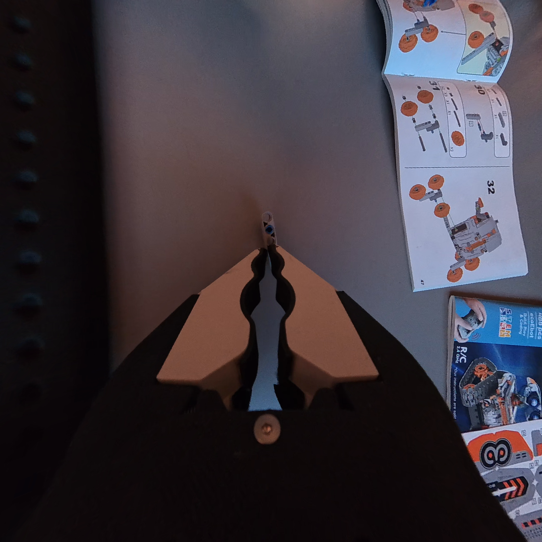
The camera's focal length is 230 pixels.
### Quick check: how far is the grey table at pixel x=190, y=132 from the blue pin at pixel x=268, y=228? Reply in plain English.
Straight-line distance, the grey table at pixel x=190, y=132 to the blue pin at pixel x=268, y=228: 8.6 cm.

### Relative to the camera, is the point at x=511, y=458 nearer than the point at x=126, y=116? Yes or no?
no

### What's the distance between the point at x=254, y=188 and the point at x=284, y=28? Use a full sentence.
The point at x=254, y=188 and the point at x=284, y=28 are 13.2 cm apart.

### Estimate the real-world distance between the point at x=456, y=523 and the point at x=459, y=440. Use a full sentence.
Measured in 3D, the distance from the point at x=456, y=523 to the point at x=459, y=440 is 1.8 cm.

### i need the depth for the point at x=456, y=523
Use a full sentence.
The image puts the point at x=456, y=523 at a depth of 3.8 cm.

### Kindly provide the distance between the point at x=126, y=116 and the point at x=511, y=458. Use a full sentence.
Measured point to point, the point at x=126, y=116 and the point at x=511, y=458 are 39.5 cm apart.

### Is distance camera to the blue pin at pixel x=268, y=228 smaller than 7 cm? Yes or no?
no

### Which one is more in the foreground, the grey table at pixel x=190, y=132 or the point at x=459, y=440? Use a full sentence.
Between the point at x=459, y=440 and the grey table at pixel x=190, y=132, the nearer to the camera turns out to be the point at x=459, y=440.

